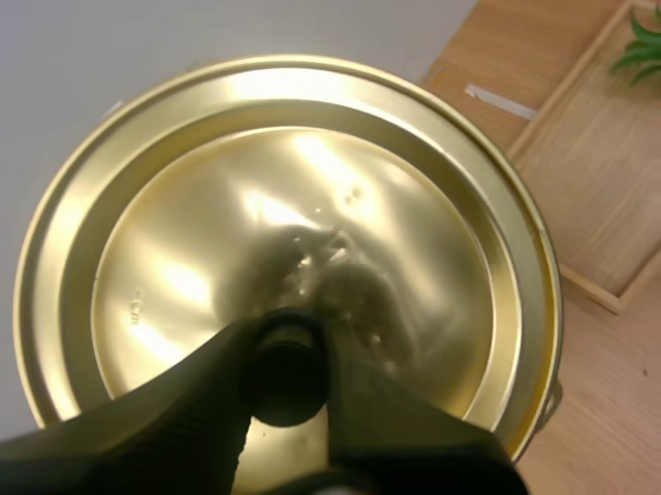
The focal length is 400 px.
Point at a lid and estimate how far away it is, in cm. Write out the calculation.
Location: (262, 185)
Edge pixels: (30, 230), (555, 266)
Span in pixels = sqrt((555 - 30)**2 + (266 - 230)**2) = 526 px
Real span ~ 16.6 cm
Distance from the camera = focal length * real span / span in pixels = 400 * 16.6 / 526 = 12.6 cm
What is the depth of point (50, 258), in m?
0.13
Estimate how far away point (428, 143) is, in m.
0.12
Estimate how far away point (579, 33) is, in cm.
41.6
